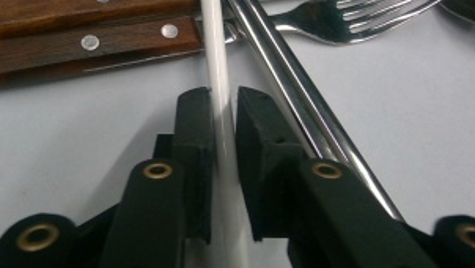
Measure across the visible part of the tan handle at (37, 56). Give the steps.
Actual size: about 1.5 cm
Edges: (35, 36), (41, 81)
Apparent size = sqrt((41 - 35)^2 + (81 - 36)^2) = 45 px
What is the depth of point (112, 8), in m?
0.118
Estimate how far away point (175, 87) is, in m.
0.120
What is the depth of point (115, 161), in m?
0.106
